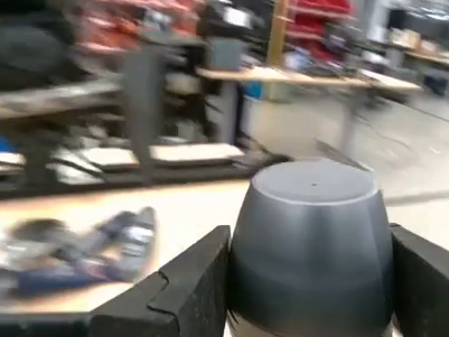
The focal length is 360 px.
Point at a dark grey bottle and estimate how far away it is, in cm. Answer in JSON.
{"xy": [309, 249], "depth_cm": 7.9}
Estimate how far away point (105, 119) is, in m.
0.21
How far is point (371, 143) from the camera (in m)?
3.75
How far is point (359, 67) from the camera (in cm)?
298.1
